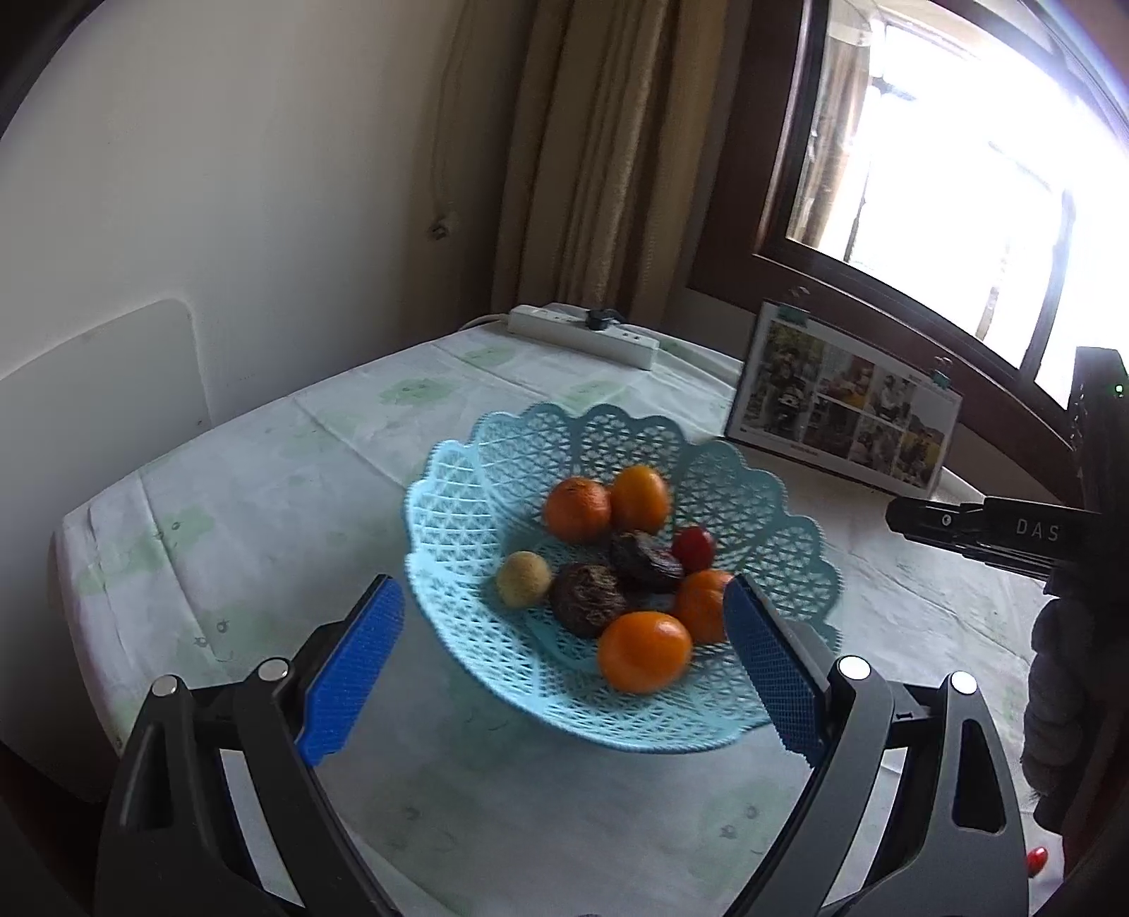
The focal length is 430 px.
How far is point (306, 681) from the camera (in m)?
0.064
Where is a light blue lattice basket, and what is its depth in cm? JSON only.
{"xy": [755, 494], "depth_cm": 25.0}
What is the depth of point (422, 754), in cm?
13.7
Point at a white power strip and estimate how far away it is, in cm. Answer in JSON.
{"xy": [581, 336], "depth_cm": 51.0}
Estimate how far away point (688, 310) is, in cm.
85.2
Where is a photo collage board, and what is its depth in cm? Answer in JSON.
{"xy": [844, 409], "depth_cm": 37.5}
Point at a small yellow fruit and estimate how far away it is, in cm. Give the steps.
Pixel: (521, 580)
Opposite edges: (509, 607), (536, 554)
Size in pixels = √((536 - 509)² + (607 - 554)²) = 59 px
Physical size ≈ 2.9 cm
Depth = focal length · physical size / size in pixels = 430 · 2.9 / 59 = 21.1 cm
